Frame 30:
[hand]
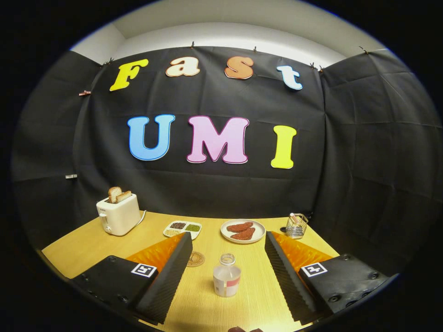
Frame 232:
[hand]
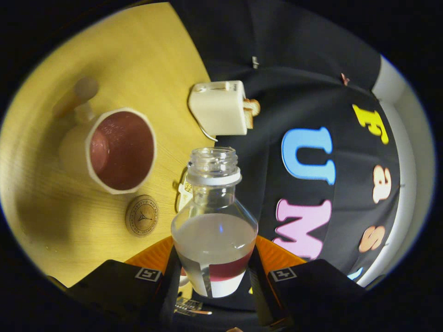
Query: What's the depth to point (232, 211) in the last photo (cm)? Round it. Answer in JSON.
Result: {"value_cm": 9}
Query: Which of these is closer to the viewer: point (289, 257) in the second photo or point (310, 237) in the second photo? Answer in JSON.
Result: {"value": "point (289, 257) in the second photo"}
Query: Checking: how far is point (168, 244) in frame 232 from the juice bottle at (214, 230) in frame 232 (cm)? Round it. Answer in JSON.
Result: {"value_cm": 6}
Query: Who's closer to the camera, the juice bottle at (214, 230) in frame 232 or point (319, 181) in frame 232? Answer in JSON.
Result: {"value": "juice bottle at (214, 230) in frame 232"}
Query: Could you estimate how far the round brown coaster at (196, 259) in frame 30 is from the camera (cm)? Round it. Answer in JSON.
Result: {"value_cm": 38}
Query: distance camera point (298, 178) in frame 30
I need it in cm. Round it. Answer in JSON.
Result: {"value_cm": 88}
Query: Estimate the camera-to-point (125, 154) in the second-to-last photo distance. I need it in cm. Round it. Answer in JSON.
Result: {"value_cm": 82}
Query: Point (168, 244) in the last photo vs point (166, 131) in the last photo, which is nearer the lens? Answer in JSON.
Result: {"value": "point (168, 244) in the last photo"}
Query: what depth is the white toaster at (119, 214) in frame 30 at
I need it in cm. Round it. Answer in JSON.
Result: {"value_cm": 49}
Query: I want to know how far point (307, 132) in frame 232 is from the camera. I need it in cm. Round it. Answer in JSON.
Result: {"value_cm": 69}
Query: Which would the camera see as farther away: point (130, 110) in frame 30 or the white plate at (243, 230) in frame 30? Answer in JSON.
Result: {"value": "point (130, 110) in frame 30"}
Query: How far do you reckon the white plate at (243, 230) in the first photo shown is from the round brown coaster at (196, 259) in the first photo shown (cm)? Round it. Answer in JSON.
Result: {"value_cm": 28}
